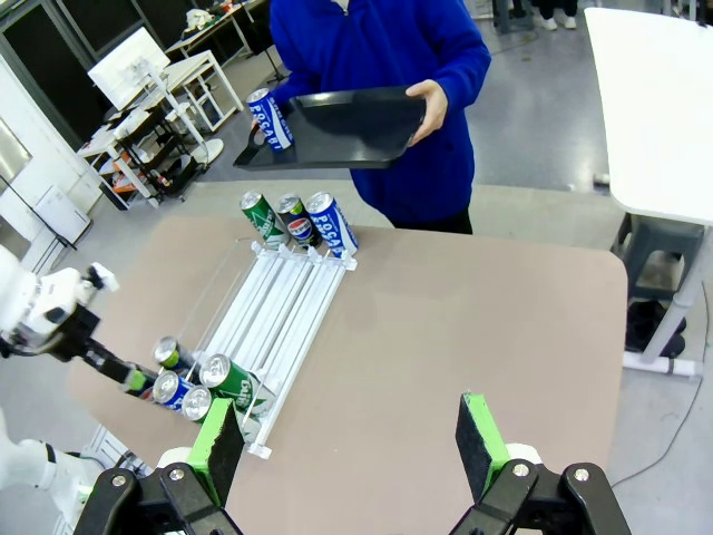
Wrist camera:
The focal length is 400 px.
Which is farther out, the surface at 644,341 or the surface at 173,67?
the surface at 173,67

Which is farther out, the surface at 126,343 or the surface at 66,255?
the surface at 66,255

Which is farther out, the surface at 611,461 or the surface at 178,284?
the surface at 611,461

Let me know the depth of the surface at 296,388. (in inches)
around 24.9 inches

